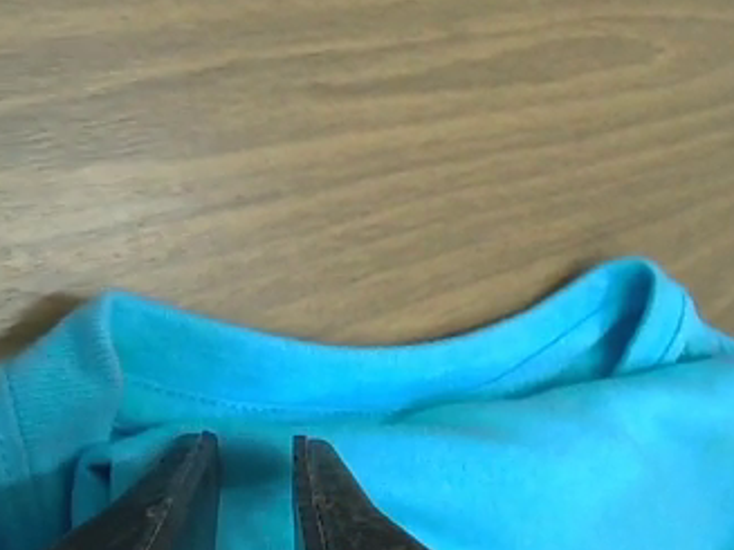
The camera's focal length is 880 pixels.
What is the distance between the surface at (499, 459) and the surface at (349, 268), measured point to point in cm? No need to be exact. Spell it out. five centimetres
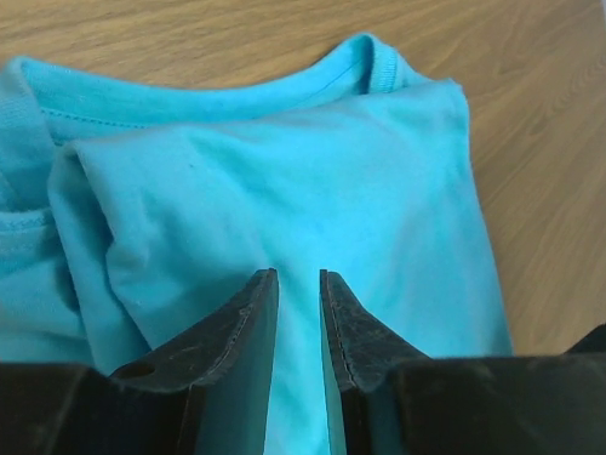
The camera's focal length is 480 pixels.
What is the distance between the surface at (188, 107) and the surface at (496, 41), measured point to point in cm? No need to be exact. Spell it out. twenty-seven centimetres
